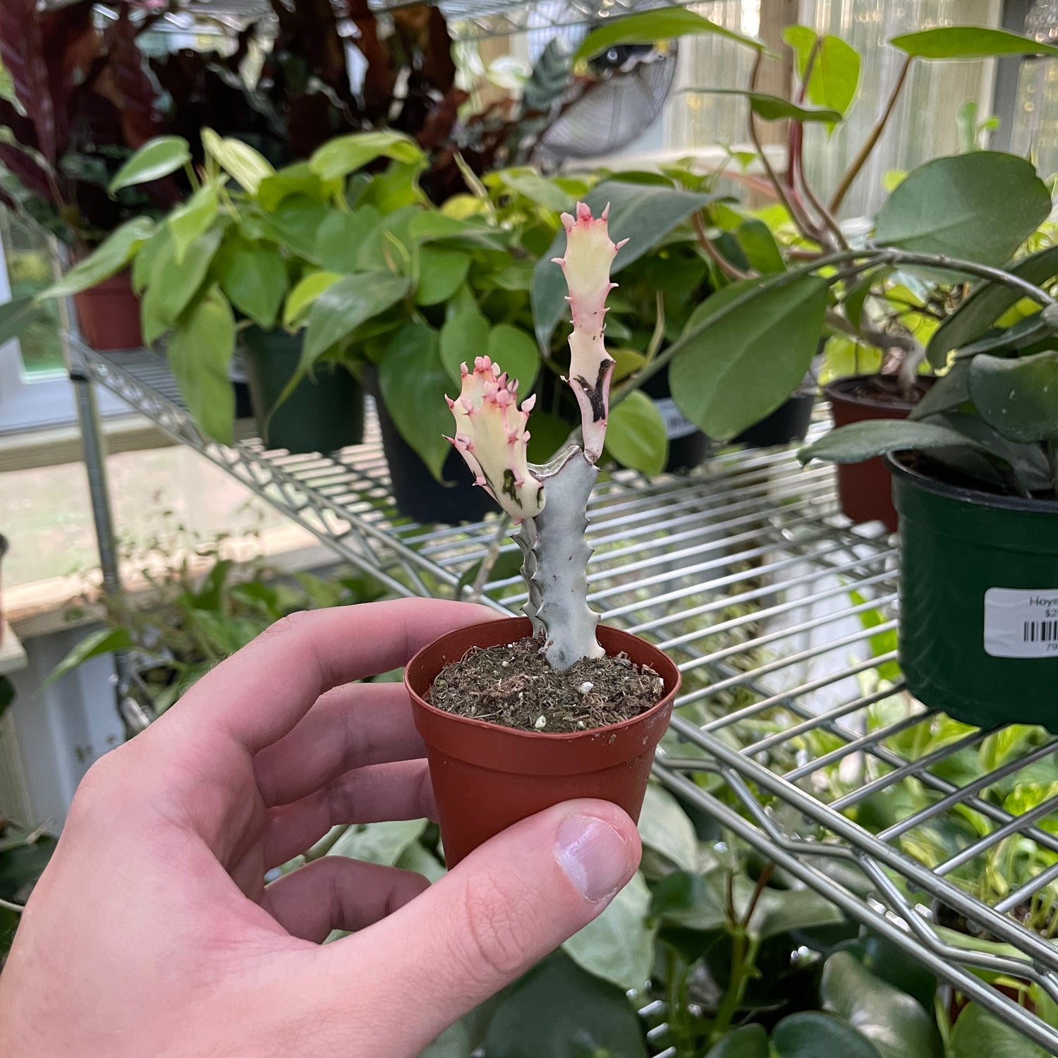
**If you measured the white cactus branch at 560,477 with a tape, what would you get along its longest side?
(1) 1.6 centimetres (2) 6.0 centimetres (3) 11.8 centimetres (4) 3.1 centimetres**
3

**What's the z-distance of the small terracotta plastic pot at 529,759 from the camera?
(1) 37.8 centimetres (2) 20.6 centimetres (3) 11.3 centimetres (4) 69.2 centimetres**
1

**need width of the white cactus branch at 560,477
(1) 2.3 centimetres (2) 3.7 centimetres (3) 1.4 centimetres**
2

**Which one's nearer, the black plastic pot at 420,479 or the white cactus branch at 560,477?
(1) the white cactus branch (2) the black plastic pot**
1

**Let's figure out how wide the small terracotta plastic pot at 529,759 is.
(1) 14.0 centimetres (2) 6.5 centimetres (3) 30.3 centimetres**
2

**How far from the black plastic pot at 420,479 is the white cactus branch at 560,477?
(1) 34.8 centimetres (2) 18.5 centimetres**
1

